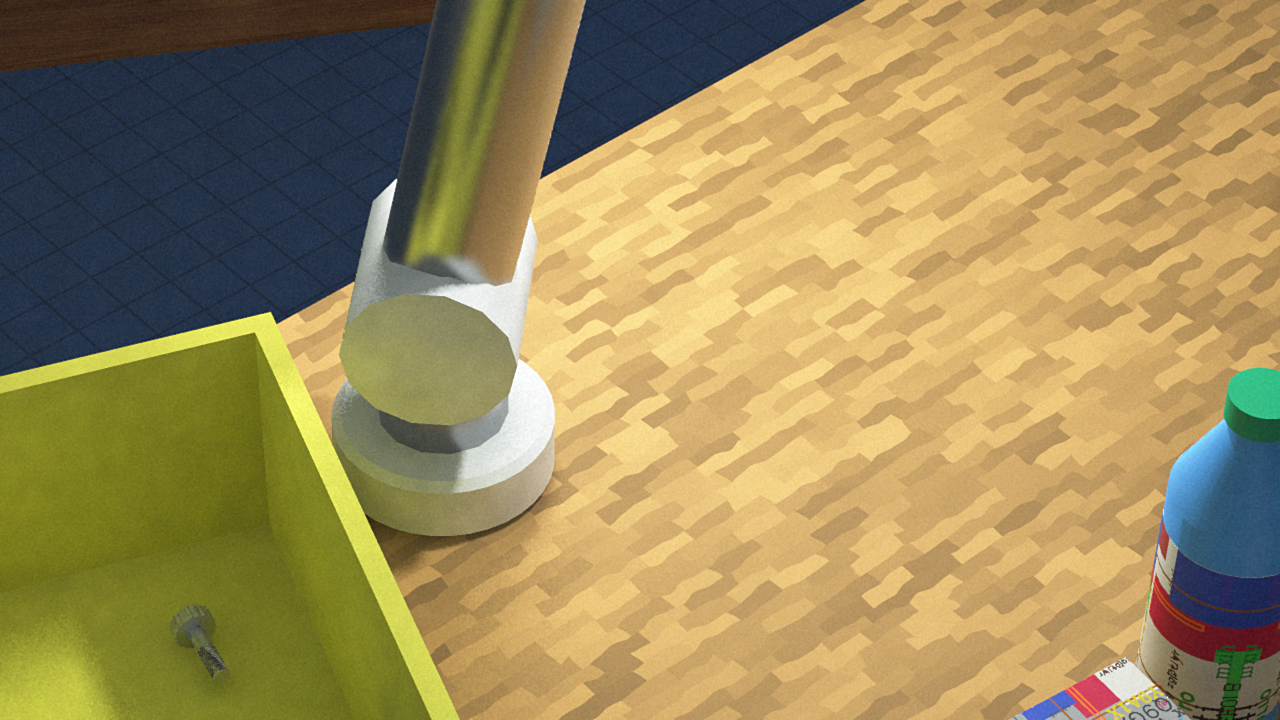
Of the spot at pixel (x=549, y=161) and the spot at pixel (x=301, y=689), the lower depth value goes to the spot at pixel (x=301, y=689).
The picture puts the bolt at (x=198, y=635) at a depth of 1.48 m.
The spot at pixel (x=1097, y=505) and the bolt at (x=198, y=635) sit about 0.42 m from each other.
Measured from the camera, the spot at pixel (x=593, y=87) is 3.24 m away.
